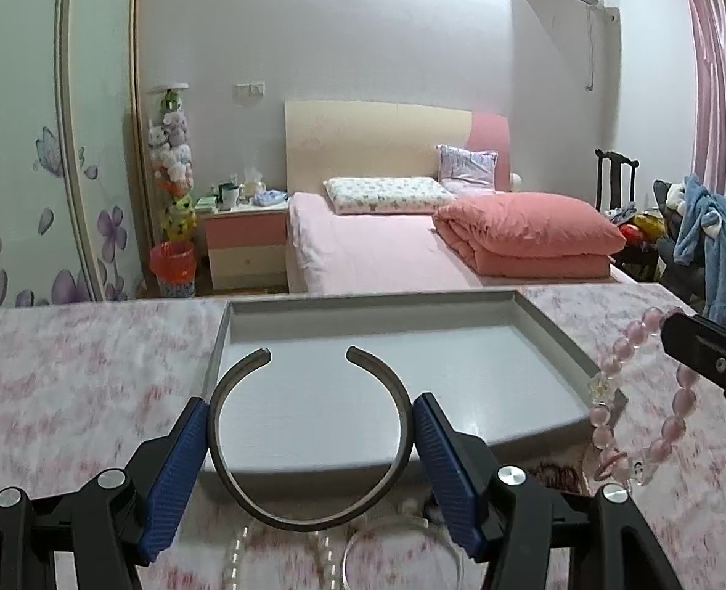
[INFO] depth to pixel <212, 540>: 0.17 metres
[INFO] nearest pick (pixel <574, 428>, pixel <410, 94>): pixel <574, 428>
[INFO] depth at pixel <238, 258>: 1.98 metres
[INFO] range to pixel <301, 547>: 0.18 metres
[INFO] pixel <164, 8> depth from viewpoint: 1.52 metres
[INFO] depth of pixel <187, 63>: 1.72 metres
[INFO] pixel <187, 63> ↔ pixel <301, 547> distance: 2.34 metres
